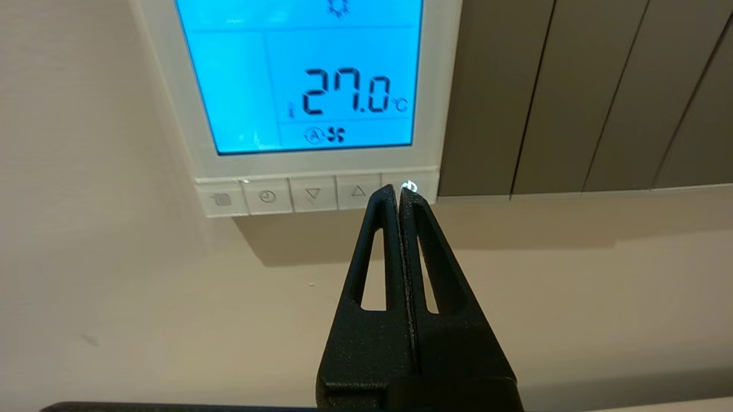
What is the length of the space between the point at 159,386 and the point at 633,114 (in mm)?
284

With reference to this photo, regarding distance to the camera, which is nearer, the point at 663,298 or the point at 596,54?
the point at 596,54

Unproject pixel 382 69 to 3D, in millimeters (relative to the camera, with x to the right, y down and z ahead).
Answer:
(4, -42, 111)

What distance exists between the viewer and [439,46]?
0.107 m

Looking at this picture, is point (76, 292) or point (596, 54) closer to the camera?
point (596, 54)

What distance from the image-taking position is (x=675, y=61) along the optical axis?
0.394 ft

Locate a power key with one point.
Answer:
[410, 186]

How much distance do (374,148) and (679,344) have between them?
279mm

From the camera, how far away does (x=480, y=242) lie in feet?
0.603

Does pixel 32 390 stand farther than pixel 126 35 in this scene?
Yes

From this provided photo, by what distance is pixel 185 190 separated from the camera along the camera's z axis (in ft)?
0.497

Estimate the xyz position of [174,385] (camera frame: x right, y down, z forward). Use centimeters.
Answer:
(-12.1, 10.9, 23.2)

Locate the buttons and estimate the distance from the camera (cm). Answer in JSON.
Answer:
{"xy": [312, 194], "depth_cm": 13.5}

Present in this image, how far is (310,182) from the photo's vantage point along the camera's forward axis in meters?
0.133

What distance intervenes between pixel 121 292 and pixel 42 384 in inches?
4.04

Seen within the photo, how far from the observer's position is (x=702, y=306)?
23.5 centimetres

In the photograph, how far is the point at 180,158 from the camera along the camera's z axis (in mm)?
143

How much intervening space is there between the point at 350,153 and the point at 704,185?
14.5 cm

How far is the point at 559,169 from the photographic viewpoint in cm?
13.9
